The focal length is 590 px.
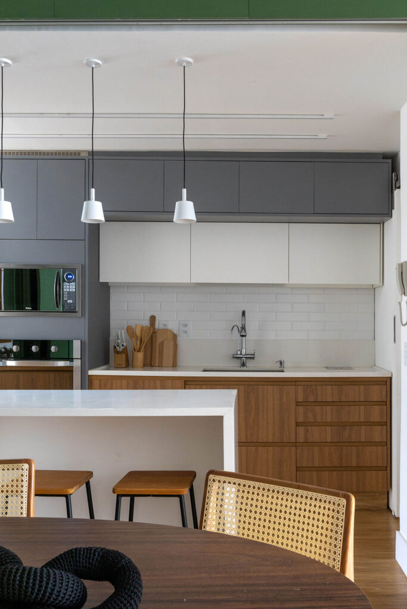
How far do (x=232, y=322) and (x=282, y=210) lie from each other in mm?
1112

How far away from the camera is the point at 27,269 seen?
4.52 meters

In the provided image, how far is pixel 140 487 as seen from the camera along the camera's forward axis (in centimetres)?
245

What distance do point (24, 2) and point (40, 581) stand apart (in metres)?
2.23

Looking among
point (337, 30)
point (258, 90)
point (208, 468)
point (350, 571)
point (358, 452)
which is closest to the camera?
point (350, 571)

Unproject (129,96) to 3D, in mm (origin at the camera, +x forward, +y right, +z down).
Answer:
(3532, -432, -1210)

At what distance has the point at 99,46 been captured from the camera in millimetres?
2839

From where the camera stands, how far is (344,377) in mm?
4395

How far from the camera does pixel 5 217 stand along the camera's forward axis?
3.15 metres

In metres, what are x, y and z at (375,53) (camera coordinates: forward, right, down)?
(2.84, 0.82, -1.19)

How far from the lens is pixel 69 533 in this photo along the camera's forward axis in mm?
1359

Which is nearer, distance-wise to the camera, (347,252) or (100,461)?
(100,461)

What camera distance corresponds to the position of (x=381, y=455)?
4361 millimetres

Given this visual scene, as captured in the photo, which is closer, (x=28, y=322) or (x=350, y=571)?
(x=350, y=571)

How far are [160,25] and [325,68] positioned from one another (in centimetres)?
105

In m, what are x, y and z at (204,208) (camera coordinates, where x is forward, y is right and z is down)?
(4.55, 0.01, -0.73)

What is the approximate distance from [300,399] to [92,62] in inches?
106

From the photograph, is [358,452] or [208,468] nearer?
[208,468]

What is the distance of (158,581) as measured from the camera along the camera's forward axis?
1074 millimetres

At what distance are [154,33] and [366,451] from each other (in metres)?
3.19

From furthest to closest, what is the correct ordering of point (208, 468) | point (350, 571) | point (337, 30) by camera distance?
point (208, 468) → point (337, 30) → point (350, 571)

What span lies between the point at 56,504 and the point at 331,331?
2.93 m

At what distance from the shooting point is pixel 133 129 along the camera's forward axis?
13.7 ft
